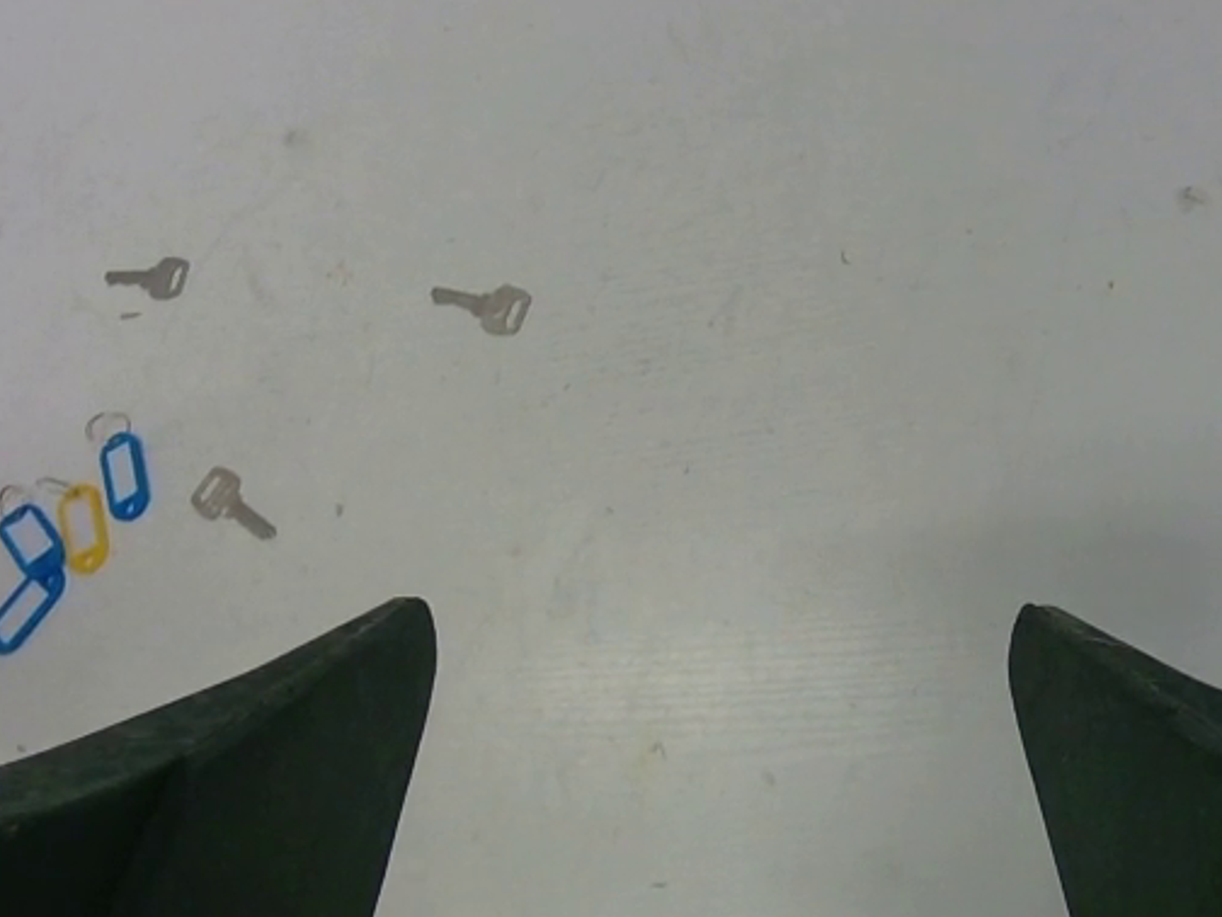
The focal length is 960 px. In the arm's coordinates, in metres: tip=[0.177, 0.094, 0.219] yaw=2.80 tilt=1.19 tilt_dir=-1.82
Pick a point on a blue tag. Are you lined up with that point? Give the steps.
Blue tag: at (127, 486)
Going straight down, the gripper lands at: (861, 735)
Gap right in the image ≈ -0.359 m
Gap up in the image ≈ 0.122 m
Image right, in the arm's axes = (cos(yaw), sin(yaw)) = (cos(2.80), sin(2.80)) = (-0.942, 0.335)
Image up, in the arm's axes = (-sin(yaw), cos(yaw)) = (-0.335, -0.942)
Move = gap right × image right + gap up × image up = -0.359 × (-0.942, 0.335) + 0.122 × (-0.335, -0.942) = (0.297, -0.235) m
New position = tip + move = (0.177, 0.094) + (0.297, -0.235) = (0.474, -0.141) m
Length of the move = √(0.297² + (-0.235)²) = 0.379 m
Lined up (within 0.02 m)? 0.379 ≥ 0.02, so no
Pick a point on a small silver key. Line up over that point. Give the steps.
Small silver key: at (219, 498)
Going straight down, the gripper lands at: (861, 735)
Gap right in the image ≈ -0.302 m
Gap up in the image ≈ 0.112 m
Image right, in the arm's axes = (cos(yaw), sin(yaw)) = (cos(2.80), sin(2.80)) = (-0.942, 0.335)
Image up, in the arm's axes = (-sin(yaw), cos(yaw)) = (-0.335, -0.942)
Move = gap right × image right + gap up × image up = -0.302 × (-0.942, 0.335) + 0.112 × (-0.335, -0.942) = (0.247, -0.207) m
New position = tip + move = (0.177, 0.094) + (0.247, -0.207) = (0.424, -0.113) m
Length of the move = √(0.247² + (-0.207)²) = 0.322 m
Lined up before the move (within 0.02 m)? 0.322 ≥ 0.02, so no
